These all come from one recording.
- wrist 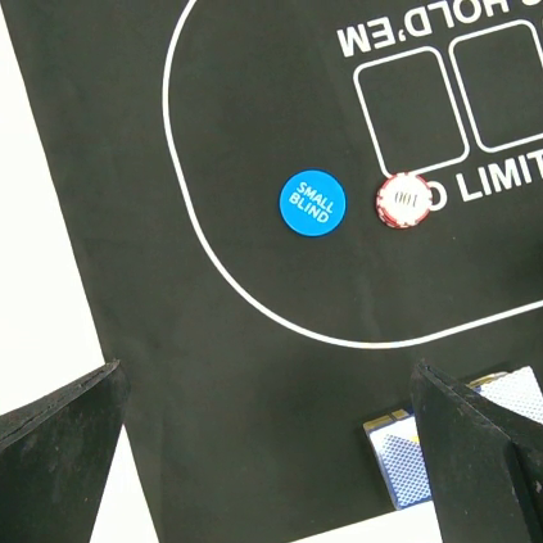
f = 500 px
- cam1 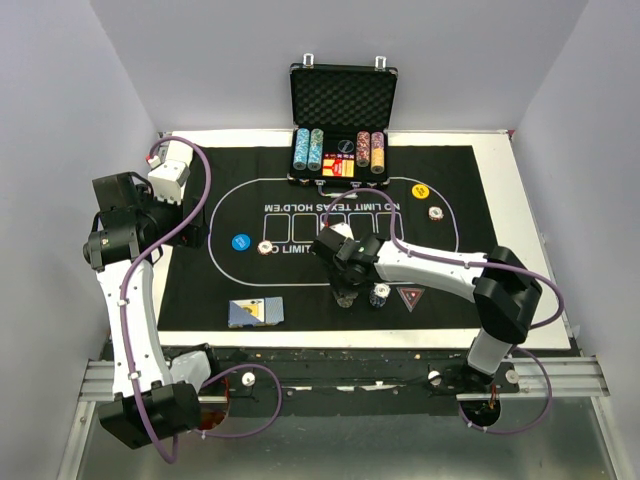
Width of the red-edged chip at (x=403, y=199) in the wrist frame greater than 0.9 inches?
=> yes
